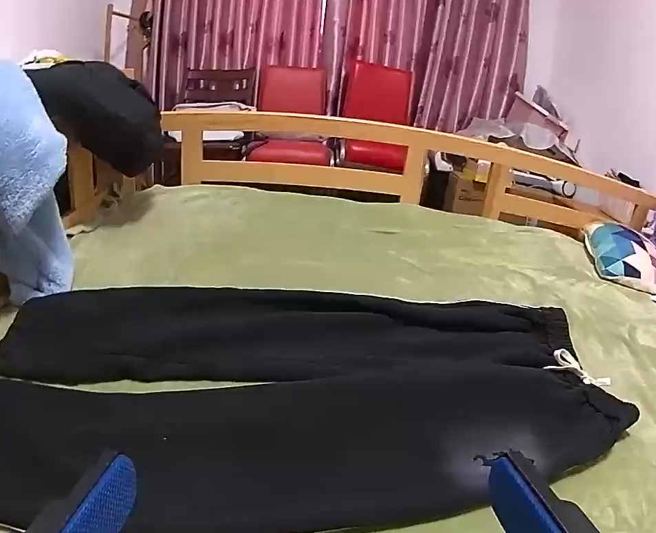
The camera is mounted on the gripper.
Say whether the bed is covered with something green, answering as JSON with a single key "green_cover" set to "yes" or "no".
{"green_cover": "yes"}
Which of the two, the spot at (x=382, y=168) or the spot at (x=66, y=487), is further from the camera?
spot at (x=382, y=168)
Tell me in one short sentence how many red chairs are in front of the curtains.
There are two red chairs in front of the curtains.
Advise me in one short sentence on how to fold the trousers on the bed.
Lay one leg neatly over the other, smooth out the wrinkles, then fold the legs up towards the waistband.
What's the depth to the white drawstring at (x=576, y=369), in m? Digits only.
0.60
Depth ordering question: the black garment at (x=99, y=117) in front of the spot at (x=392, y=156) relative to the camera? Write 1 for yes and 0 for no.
1
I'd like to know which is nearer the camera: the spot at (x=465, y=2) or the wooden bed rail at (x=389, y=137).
wooden bed rail at (x=389, y=137)
